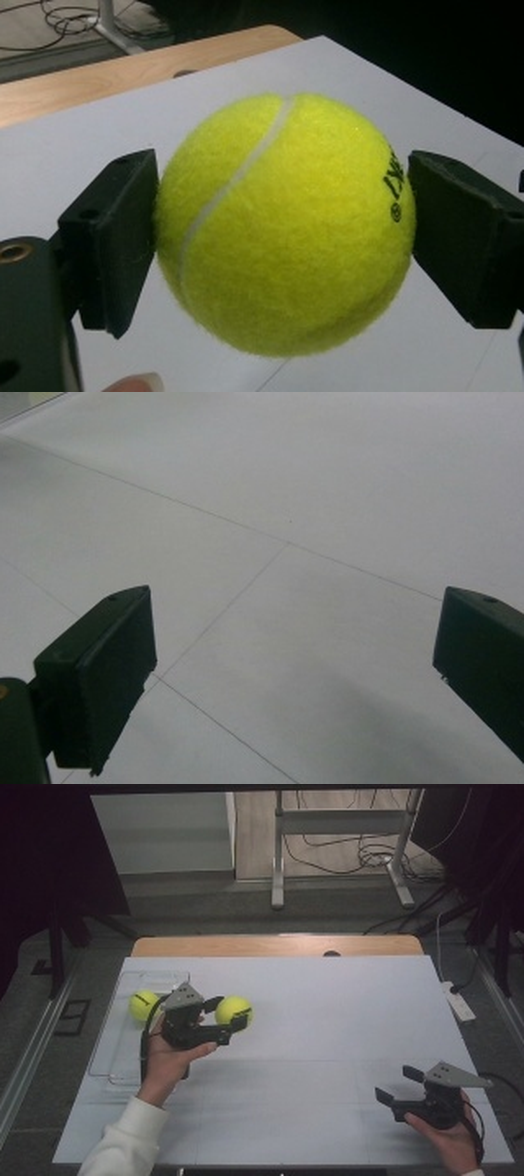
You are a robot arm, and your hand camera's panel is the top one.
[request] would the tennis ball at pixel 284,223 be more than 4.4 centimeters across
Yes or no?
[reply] Yes
